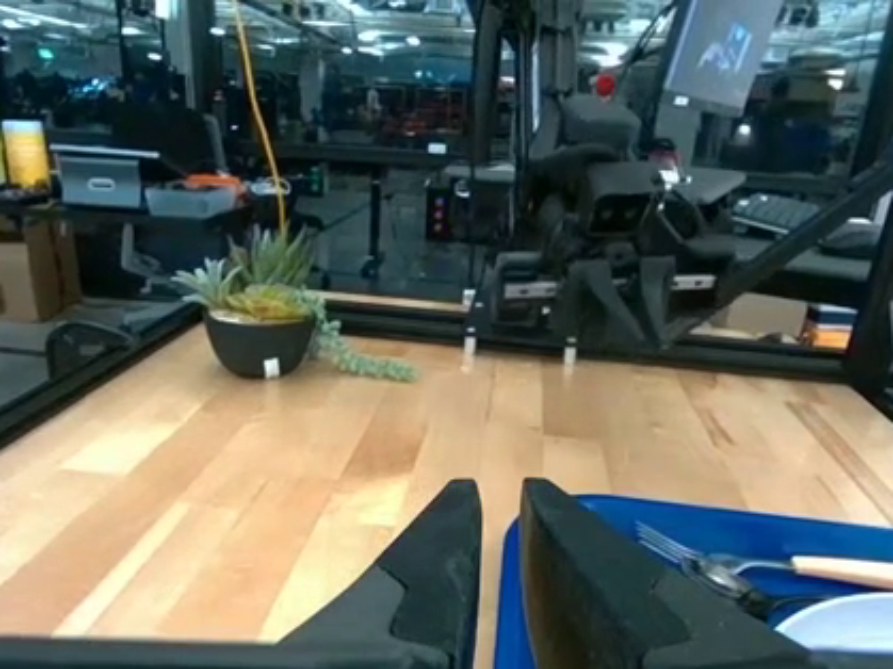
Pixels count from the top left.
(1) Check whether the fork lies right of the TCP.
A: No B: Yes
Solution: B: Yes
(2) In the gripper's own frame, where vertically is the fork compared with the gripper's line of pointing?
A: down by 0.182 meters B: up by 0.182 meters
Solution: A: down by 0.182 meters
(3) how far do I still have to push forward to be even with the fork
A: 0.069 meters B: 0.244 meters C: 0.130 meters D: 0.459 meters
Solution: B: 0.244 meters
